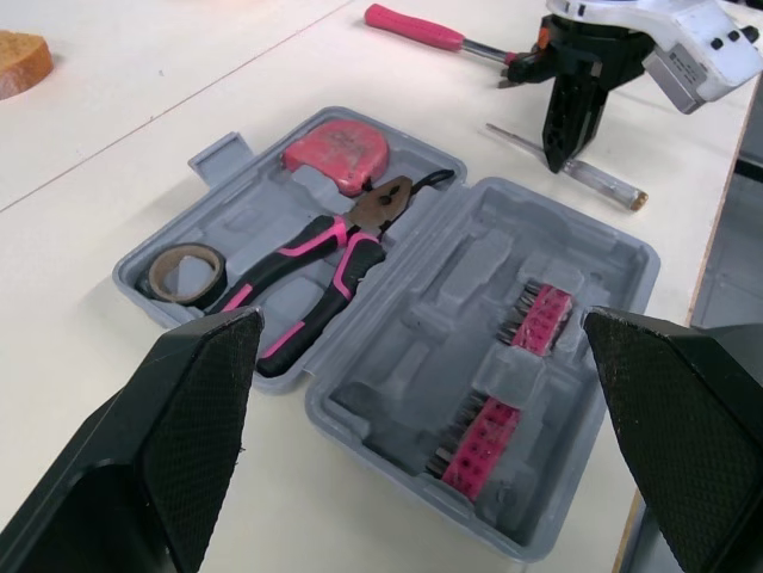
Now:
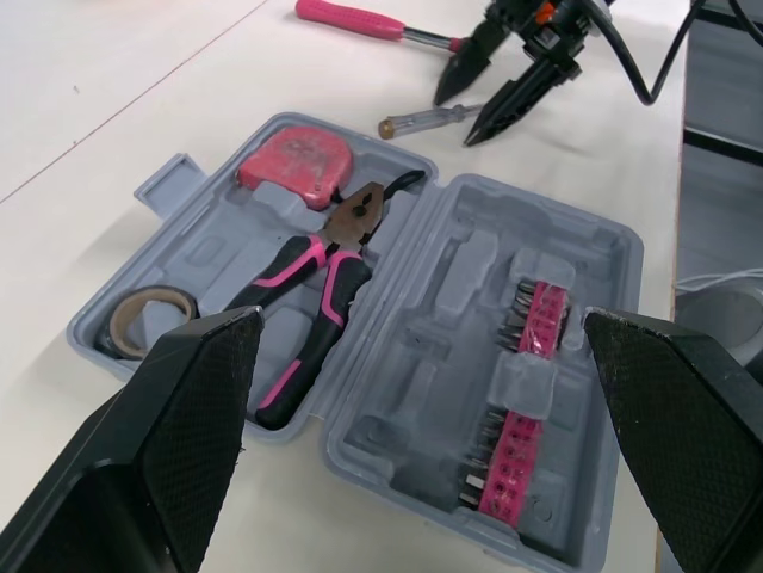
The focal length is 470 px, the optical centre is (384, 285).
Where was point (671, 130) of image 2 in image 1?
[723, 160]
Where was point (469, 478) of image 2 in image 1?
[439, 450]
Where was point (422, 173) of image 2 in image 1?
[452, 173]
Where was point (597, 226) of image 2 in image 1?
[616, 240]
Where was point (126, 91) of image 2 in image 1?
[202, 78]
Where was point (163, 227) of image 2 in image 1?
[209, 194]
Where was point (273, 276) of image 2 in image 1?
[295, 247]
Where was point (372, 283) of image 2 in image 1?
[383, 265]
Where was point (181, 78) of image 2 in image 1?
[251, 70]
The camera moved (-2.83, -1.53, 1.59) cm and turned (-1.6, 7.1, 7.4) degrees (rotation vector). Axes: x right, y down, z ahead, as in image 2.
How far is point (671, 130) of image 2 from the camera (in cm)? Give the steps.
Same point in image 1: (723, 160)
Lens distortion: small
With the camera's turn undone = (723, 160) rotated by (1.6, -7.1, -7.4) degrees = (626, 119)
Shift in x = 626 − 671 = -45 px
Pixels from centre = 626 − 384 = 242 px
Depth = (focal length × move right − pixels from centre × move ahead) / shift = (470 × (-2.83) − 242 × 1.59) / (-45) = (-1330.1 − 384.78) / (-45) = -1714.88 / (-45) = 38.1 cm
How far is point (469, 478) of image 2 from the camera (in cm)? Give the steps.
Same point in image 1: (439, 450)
Lens distortion: small
With the camera's turn undone = (439, 450) rotated by (1.6, -7.1, -7.4) degrees = (400, 429)
Shift in x = 400 − 469 = -69 px
Pixels from centre = 400 − 384 = 16 px
Depth = (focal length × move right − pixels from centre × move ahead) / shift = (470 × (-2.83) − 16 × 1.59) / (-69) = (-1330.1 − 25.44) / (-69) = -1355.54 / (-69) = 19.6 cm
